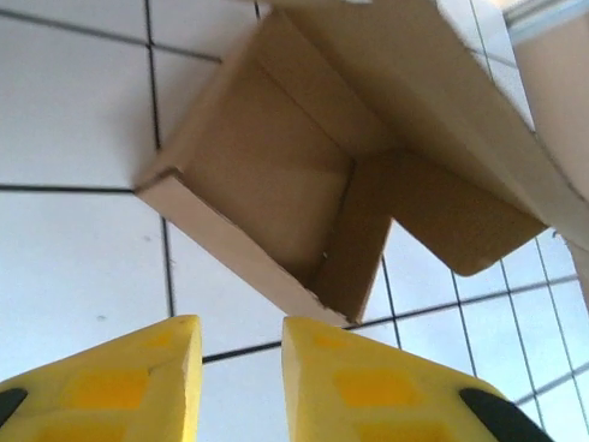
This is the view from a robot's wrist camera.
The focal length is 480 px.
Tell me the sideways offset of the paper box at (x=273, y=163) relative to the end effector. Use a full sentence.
I need to move sideways to line up with the paper box, and the move is 2.6 cm right.
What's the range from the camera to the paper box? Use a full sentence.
The distance between the lens and the paper box is 34.9 cm.
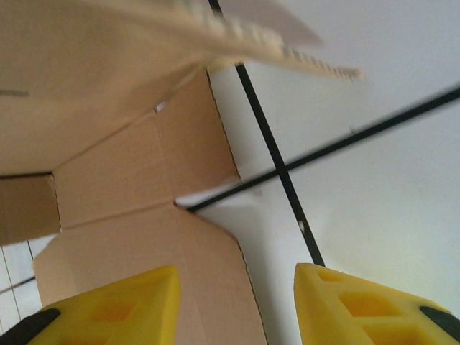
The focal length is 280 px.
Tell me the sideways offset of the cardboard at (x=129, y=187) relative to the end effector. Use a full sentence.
I need to move sideways to line up with the cardboard at (x=129, y=187), and the move is 6.2 cm left.
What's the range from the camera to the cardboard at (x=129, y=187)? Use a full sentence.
The distance between the lens and the cardboard at (x=129, y=187) is 16.9 cm.
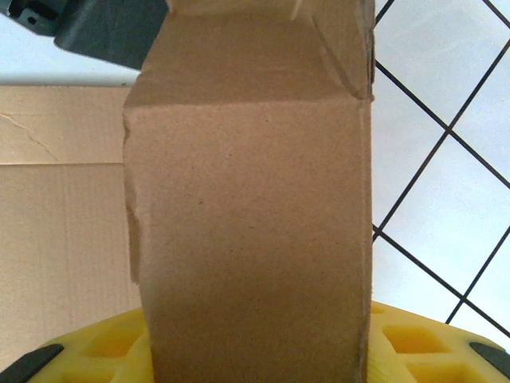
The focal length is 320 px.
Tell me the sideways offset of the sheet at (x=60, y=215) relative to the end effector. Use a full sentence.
I need to move sideways to line up with the sheet at (x=60, y=215), and the move is 13.1 cm left.
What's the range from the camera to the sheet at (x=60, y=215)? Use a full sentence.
The distance between the lens and the sheet at (x=60, y=215) is 20.6 cm.
